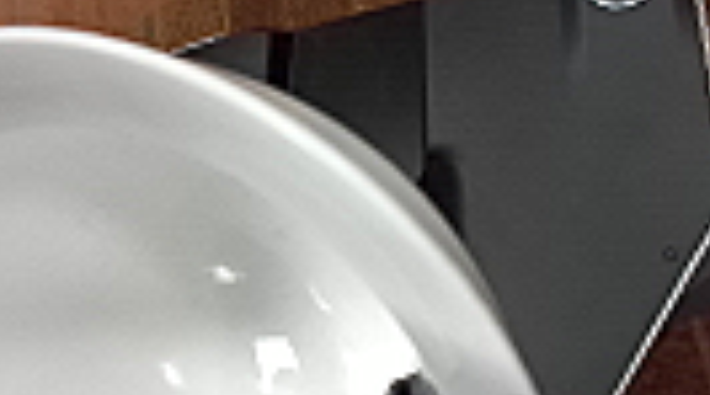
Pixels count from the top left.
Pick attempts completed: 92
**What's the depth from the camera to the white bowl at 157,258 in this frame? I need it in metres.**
0.156

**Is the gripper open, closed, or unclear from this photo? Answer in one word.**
Unclear

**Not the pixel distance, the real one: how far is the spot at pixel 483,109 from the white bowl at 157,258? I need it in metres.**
0.331

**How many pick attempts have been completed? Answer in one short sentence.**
92 pick attempts have been completed.

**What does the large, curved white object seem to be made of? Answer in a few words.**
Glossy ceramic or plastic

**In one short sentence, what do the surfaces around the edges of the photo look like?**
There are reddish-brown, wood-like surfaces at the top and in the lower right corner.

